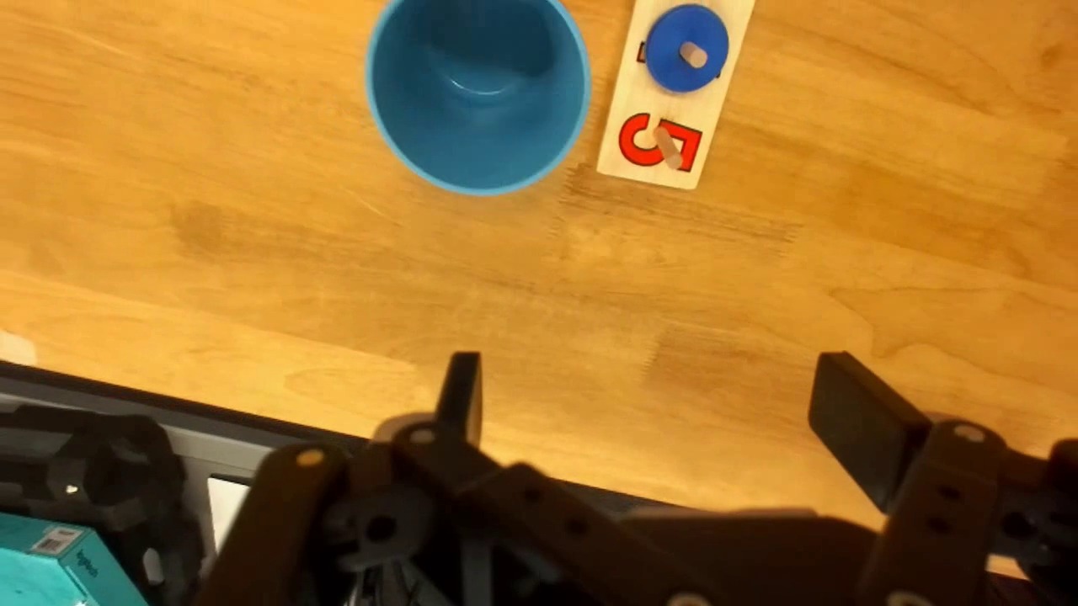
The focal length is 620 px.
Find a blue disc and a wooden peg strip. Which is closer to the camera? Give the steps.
Blue disc: at (673, 71), depth ≈ 29.2 cm
Wooden peg strip: at (648, 164), depth ≈ 32.2 cm
Depths: 29.2 < 32.2
Closer to the camera: blue disc
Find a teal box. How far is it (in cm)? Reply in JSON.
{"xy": [62, 559], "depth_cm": 71.9}
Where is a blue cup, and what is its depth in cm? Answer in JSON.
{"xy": [484, 144], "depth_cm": 29.4}
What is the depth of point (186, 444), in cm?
83.9
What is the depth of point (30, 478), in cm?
75.2
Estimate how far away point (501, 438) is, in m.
0.42
